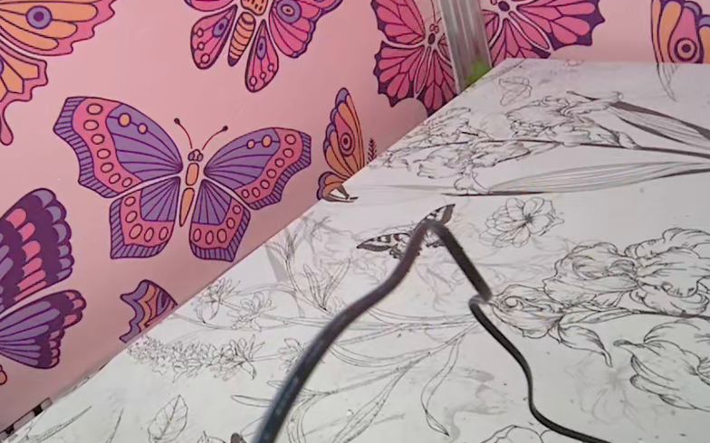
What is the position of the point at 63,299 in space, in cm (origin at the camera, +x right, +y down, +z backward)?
(-29.3, 7.4, -56.8)

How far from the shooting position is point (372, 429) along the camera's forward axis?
400 millimetres

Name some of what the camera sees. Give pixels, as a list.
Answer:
- cable (266,428)

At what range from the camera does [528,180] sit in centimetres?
57.2

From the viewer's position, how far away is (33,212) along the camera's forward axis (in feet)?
1.741

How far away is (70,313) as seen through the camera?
57.6cm

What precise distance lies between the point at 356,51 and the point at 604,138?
28.3cm

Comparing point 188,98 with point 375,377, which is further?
point 188,98

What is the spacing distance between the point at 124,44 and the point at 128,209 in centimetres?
15.4

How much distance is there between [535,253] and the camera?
49.5 centimetres

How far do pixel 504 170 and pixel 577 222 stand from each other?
0.338 ft

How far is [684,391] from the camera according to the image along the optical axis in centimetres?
37.3

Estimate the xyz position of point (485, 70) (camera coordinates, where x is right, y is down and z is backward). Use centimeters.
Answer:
(15.4, -18.3, -84.0)

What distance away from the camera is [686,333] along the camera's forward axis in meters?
0.404

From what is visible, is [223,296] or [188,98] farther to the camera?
[188,98]

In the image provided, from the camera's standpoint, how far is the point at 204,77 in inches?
24.29

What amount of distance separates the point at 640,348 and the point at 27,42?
511 mm

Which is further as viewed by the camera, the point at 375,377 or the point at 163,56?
the point at 163,56
